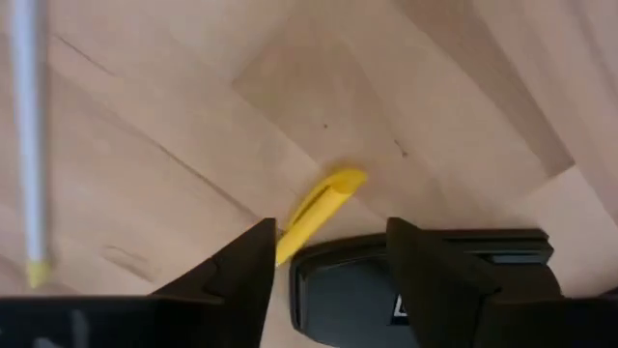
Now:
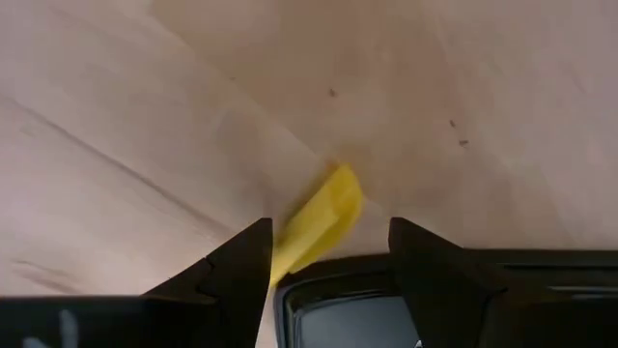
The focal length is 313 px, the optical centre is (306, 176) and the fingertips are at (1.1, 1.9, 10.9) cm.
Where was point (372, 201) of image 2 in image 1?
[353, 196]
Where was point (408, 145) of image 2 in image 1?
[372, 156]
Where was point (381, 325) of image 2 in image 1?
[365, 286]
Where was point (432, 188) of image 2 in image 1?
[390, 184]
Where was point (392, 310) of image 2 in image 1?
[373, 274]
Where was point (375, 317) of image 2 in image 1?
[359, 280]
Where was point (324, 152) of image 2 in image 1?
[321, 162]
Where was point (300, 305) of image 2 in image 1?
[307, 274]
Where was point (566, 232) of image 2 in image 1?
[485, 214]
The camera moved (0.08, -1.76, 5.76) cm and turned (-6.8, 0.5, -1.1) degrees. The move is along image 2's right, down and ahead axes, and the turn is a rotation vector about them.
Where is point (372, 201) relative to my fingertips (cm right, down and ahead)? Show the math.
In image 1: (353, 196)
Lens distortion: small
Corrected for the turn = (353, 196) rotated by (6.8, -0.5, 1.1) degrees = (350, 160)
Disparity in y = 160 - 201 = -41 px
Pixels from centre = 160 - 176 = -16 px
Depth = (focal length * move down - pixels from centre * move ahead) / disparity = (313 * (-1.76) - (-16) * 5.76) / (-41) = (-550.88 - (-92.16)) / (-41) = -458.72 / (-41) = 11.2 cm
Right of the camera = (x - centre x) * depth / focal length = (372 - 306) * 11.2 / 313 = 2.4 cm
Down from the camera = (y - centre y) * depth / focal length = (201 - 176) * 11.2 / 313 = 0.9 cm
From the fingertips = (right, down, depth) - fingertips = (2.4, 0.9, 11.2) - (1.1, 1.9, 10.9) = (1.3, -1.0, 0.3) cm
Between the fingers? maybe
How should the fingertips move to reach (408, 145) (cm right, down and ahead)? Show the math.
In image 1: (372, 156)
Lens distortion: small
Corrected for the turn = (372, 156) rotated by (6.8, -0.5, 1.1) degrees = (371, 120)
Disparity in x = 371 - 408 = -37 px
Pixels from centre = 371 - 306 = 65 px
Depth = (focal length * move right - pixels from centre * move ahead) / disparity = (313 * 0.08 - 65 * 5.76) / (-37) = (25.04 - 374.4) / (-37) = -349.36 / (-37) = 9.4 cm
Right of the camera = (x - centre x) * depth / focal length = (408 - 306) * 9.4 / 313 = 3.1 cm
Down from the camera = (y - centre y) * depth / focal length = (145 - 176) * 9.4 / 313 = -0.9 cm
From the fingertips = (right, down, depth) - fingertips = (3.1, -0.9, 9.4) - (1.1, 1.9, 10.9) = (2.0, -2.8, -1.5) cm
Between the fingers? no
